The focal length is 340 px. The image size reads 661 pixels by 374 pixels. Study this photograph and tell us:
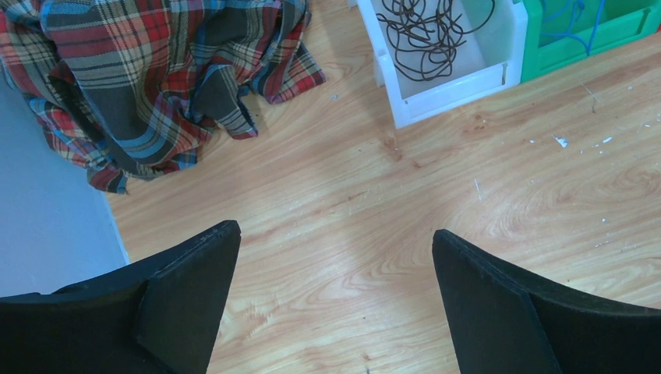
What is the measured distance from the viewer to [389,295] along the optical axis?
35.1cm

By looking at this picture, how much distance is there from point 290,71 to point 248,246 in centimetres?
19.3

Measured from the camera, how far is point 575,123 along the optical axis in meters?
0.331

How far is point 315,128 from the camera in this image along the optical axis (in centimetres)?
36.0

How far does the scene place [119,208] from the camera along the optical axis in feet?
1.264

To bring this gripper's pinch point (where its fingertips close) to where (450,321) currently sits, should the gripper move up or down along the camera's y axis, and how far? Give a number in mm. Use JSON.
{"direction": "down", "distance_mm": 30}

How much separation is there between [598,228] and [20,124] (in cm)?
60.8

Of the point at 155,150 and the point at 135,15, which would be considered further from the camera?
the point at 155,150

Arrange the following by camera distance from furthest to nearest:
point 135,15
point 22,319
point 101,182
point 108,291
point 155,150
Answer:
point 101,182 → point 155,150 → point 135,15 → point 108,291 → point 22,319

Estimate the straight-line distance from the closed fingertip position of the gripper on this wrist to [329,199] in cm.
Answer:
20.9

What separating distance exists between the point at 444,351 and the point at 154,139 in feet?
1.122

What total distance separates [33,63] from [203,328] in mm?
318

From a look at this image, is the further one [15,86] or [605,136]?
[605,136]

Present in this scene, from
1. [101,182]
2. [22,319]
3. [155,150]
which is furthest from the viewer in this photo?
[101,182]

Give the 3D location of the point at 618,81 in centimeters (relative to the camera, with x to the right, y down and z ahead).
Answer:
(27.7, -10.7, 32.6)

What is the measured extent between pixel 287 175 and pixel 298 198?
0.027m

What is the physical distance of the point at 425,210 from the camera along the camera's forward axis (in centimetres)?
34.7

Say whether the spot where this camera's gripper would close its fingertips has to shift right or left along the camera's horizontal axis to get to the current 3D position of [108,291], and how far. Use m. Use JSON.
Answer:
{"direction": "left", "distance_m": 0.048}

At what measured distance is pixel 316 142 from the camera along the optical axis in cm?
36.0

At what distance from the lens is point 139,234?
38.2cm

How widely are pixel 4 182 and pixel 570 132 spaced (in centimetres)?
55.3

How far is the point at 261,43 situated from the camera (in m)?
0.326

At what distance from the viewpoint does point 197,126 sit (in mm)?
342

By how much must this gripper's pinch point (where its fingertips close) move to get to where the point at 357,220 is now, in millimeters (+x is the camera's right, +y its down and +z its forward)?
(23, 13, 205)

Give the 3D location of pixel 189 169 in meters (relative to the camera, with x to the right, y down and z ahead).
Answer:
(-0.164, -0.024, 0.375)

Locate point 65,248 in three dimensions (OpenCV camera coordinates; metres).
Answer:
(-0.282, 0.061, 0.345)

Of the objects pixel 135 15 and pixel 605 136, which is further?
pixel 605 136
